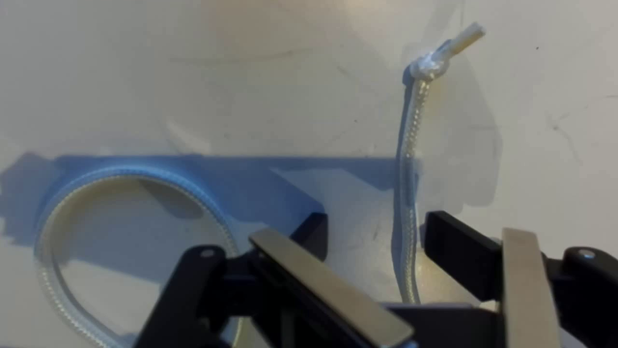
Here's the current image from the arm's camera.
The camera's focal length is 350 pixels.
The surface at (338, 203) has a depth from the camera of 15.1 cm.
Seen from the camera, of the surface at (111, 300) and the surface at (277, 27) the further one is the surface at (111, 300).
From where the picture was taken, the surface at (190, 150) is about 14.1 cm away.
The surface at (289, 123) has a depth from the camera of 14.0 cm.
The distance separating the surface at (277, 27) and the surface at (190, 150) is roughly 5.8 cm.
